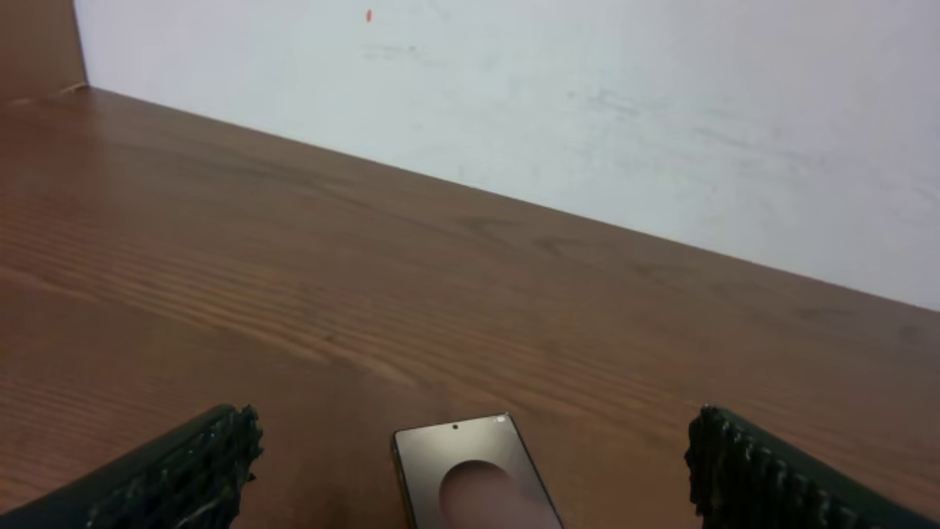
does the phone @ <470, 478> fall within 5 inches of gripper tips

no

